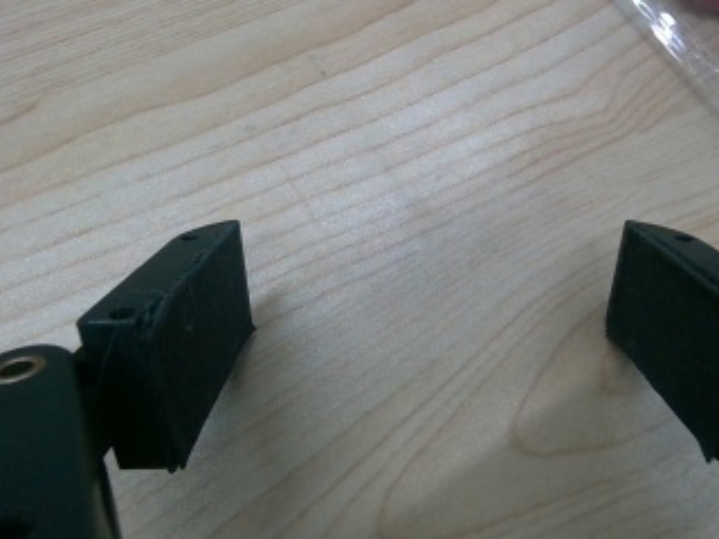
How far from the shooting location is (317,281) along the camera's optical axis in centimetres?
10.7

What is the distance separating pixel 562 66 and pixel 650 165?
37 millimetres

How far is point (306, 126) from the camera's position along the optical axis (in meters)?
0.124

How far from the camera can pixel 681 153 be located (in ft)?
0.377

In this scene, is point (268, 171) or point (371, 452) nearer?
point (371, 452)

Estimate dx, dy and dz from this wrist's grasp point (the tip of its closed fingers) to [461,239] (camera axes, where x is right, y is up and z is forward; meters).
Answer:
(0.009, 0.002, 0.002)

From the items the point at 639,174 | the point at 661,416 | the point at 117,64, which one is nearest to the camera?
the point at 661,416

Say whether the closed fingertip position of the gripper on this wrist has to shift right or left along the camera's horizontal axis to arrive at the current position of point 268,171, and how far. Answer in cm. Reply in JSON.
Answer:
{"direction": "left", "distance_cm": 3.6}

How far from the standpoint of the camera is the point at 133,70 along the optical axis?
0.440 ft

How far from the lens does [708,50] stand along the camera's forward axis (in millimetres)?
128

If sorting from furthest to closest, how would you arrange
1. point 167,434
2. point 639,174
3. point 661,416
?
point 639,174 > point 661,416 > point 167,434

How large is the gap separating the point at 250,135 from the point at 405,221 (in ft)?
0.148

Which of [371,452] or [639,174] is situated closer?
[371,452]

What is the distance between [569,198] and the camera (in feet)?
0.366

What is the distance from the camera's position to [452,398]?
3.76 inches

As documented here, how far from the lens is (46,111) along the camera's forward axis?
130mm

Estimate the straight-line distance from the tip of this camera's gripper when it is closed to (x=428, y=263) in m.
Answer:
0.004

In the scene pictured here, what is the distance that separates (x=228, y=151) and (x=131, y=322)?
0.071 meters

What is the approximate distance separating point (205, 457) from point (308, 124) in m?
0.079

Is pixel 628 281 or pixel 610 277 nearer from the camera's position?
pixel 628 281

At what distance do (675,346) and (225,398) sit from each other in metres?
0.080

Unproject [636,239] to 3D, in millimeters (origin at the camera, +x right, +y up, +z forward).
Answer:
(47, 5, 78)

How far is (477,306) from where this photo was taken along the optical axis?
0.337ft

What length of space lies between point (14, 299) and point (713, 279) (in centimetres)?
13.0

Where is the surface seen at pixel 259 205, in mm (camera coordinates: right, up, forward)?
(-23, 15, 115)

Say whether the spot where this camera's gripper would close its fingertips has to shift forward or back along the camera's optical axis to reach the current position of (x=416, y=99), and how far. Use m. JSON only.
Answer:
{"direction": "forward", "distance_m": 0.019}

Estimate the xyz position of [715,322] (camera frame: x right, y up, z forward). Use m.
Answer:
(0.047, -0.007, 0.060)
